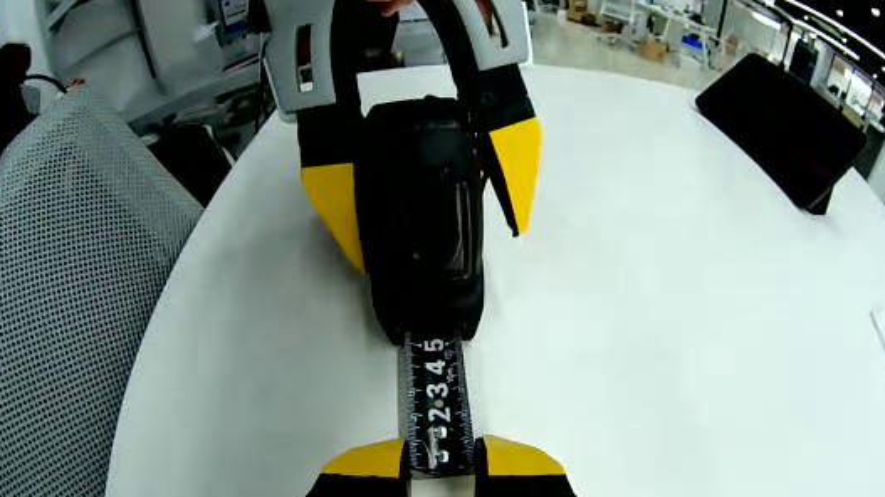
| width across the tape measure | 0.9 in. |
| distance camera to the tape measure | 5.4 in. |
